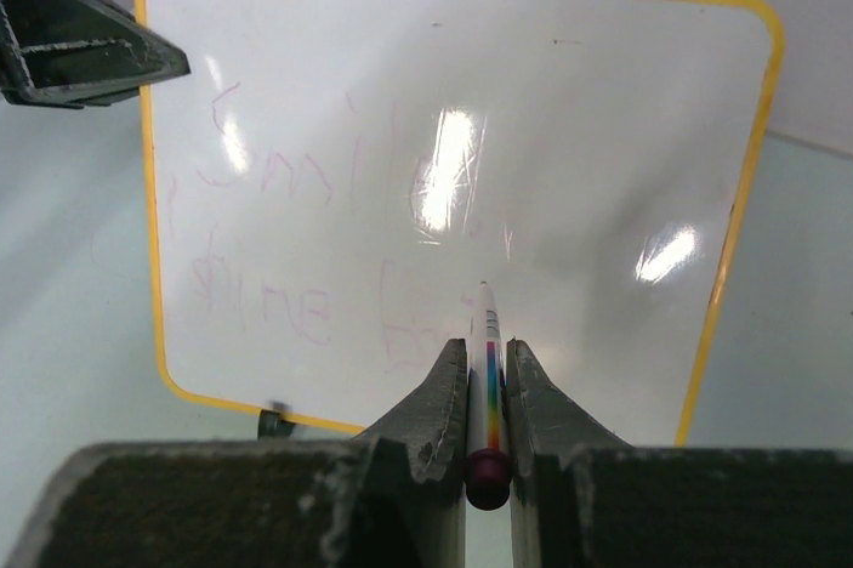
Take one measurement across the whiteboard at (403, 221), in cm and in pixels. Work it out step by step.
Physical size ≈ 35.2 cm
Endpoints: (151, 221), (739, 221)
Apparent size = 739 − 151 = 588 px
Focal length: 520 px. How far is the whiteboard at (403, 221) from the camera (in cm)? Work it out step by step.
Depth = focal length × physical size / apparent size = 520 × 35.2 / 588 = 31.1 cm
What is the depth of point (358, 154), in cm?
30.0
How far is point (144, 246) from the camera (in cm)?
45.2
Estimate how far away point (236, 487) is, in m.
0.033
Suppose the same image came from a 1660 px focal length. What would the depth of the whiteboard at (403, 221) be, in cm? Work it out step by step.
Depth = focal length × physical size / apparent size = 1660 × 35.2 / 588 = 99.4 cm
